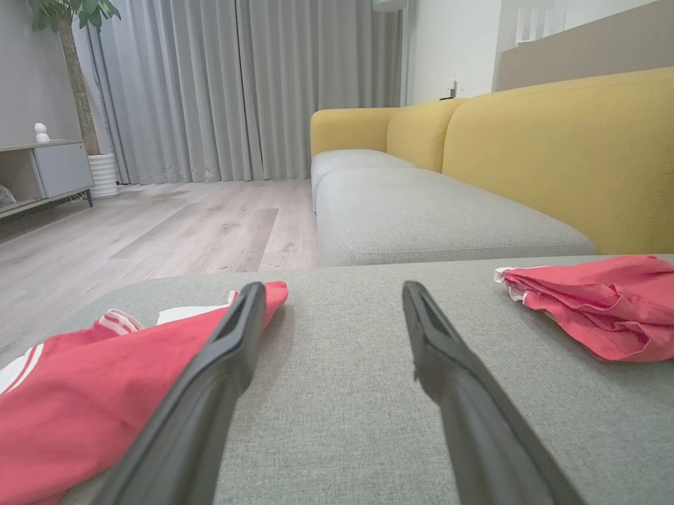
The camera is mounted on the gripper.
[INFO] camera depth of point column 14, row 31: 2.26 m
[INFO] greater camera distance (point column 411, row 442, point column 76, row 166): point column 76, row 166
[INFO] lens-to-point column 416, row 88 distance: 2.98 m
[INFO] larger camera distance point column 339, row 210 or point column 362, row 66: point column 362, row 66
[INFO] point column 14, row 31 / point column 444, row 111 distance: 2.93 m
